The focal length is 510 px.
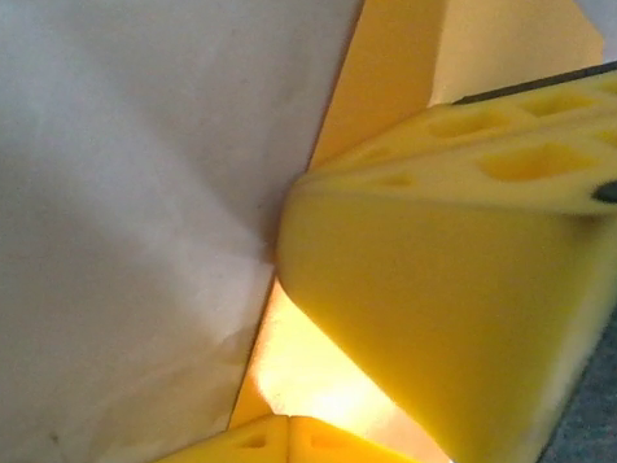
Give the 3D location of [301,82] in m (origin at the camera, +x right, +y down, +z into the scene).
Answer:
(-0.001, -0.019, 0.066)

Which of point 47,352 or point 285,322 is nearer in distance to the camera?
point 47,352

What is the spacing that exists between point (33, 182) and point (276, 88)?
31mm

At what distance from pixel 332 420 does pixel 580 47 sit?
0.342ft

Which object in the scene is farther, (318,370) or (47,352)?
(318,370)

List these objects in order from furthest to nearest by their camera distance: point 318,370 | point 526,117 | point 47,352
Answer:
1. point 318,370
2. point 526,117
3. point 47,352

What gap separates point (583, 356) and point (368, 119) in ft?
0.148

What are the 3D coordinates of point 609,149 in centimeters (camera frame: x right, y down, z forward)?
(3.2, -0.9, 5.6)

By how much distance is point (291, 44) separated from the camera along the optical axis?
0.063m

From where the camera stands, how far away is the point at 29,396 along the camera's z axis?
0.054 m

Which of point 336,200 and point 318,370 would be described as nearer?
point 336,200

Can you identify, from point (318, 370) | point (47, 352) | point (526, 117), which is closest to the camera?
point (47, 352)

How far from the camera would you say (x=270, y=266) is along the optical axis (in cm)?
7.5

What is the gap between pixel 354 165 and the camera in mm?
71

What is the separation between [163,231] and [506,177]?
4.1 centimetres

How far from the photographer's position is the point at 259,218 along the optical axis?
0.070 meters

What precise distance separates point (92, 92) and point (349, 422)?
0.293ft

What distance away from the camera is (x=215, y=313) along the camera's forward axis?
0.070 metres

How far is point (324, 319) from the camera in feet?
0.224

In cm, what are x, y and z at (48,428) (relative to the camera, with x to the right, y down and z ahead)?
(-3.0, 2.3, 5.7)

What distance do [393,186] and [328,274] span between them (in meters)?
0.014

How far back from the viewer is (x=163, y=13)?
50 millimetres

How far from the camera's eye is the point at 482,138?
0.070 m
